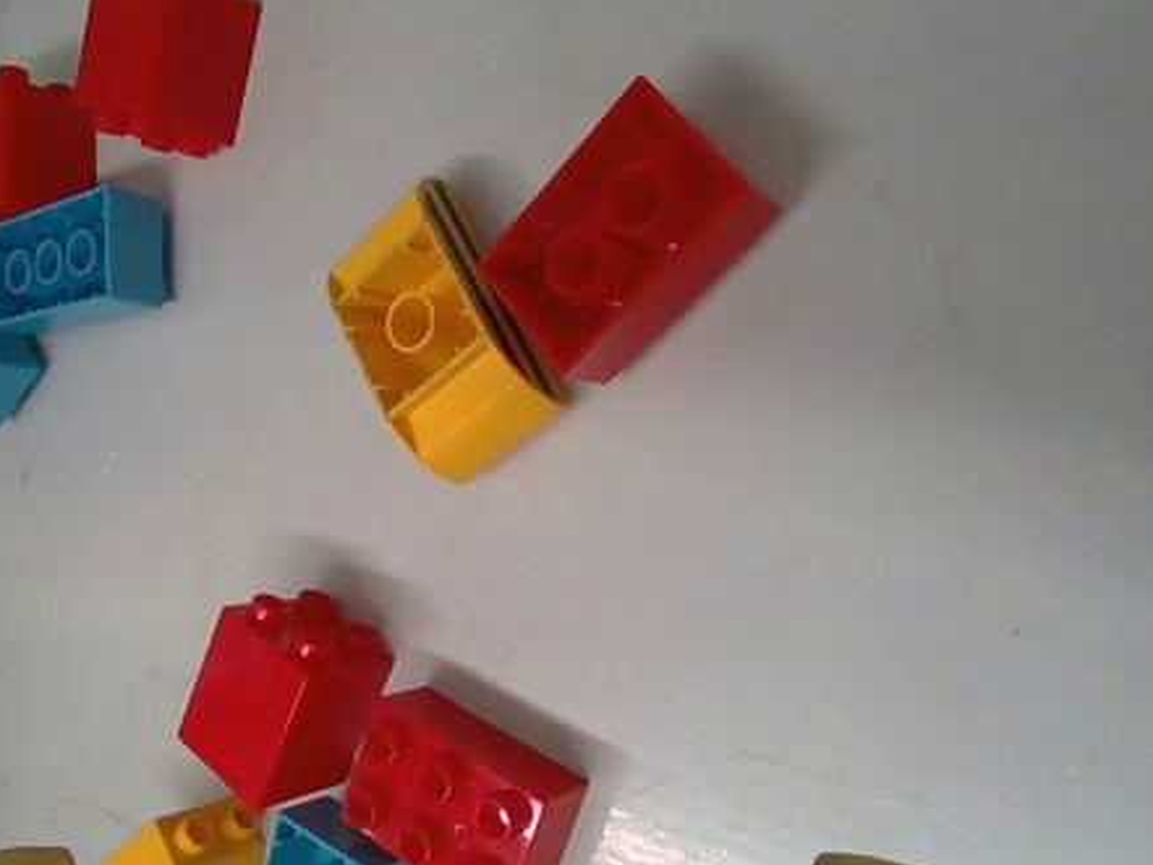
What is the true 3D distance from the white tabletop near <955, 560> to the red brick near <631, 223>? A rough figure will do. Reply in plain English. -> The straight-line distance between the white tabletop near <955, 560> and the red brick near <631, 223> is 8 centimetres.
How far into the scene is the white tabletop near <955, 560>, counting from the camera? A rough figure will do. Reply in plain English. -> Measured from the camera, the white tabletop near <955, 560> is 18 centimetres away.
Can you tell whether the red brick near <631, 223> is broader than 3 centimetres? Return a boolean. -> True
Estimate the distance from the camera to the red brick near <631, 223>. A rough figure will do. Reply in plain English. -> The picture puts the red brick near <631, 223> at a depth of 19 centimetres.
